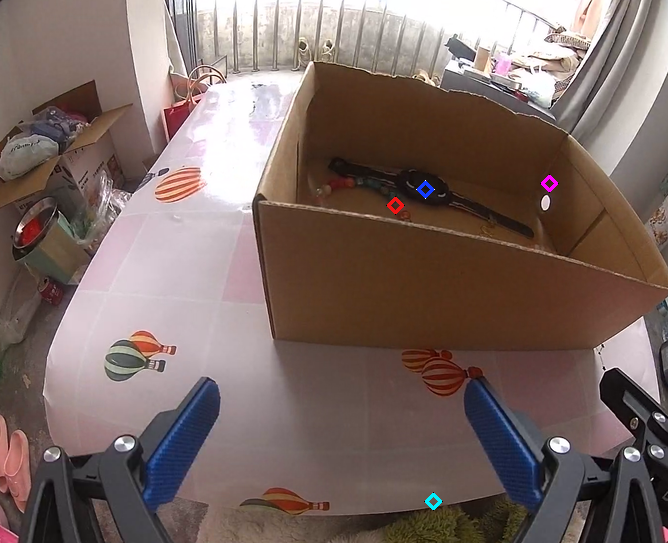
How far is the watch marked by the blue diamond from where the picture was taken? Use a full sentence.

The camera depth at the watch marked by the blue diamond is 0.277 metres.

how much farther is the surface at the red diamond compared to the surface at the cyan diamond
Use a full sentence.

The range offset of the surface at the red diamond beyond the surface at the cyan diamond is 0.141 metres.

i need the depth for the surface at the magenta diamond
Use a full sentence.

Relative to the camera, the surface at the magenta diamond sits at a depth of 0.292 metres.

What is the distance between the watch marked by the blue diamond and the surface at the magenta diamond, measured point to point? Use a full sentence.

Taking depth into account, the watch marked by the blue diamond and the surface at the magenta diamond are 0.180 metres apart.

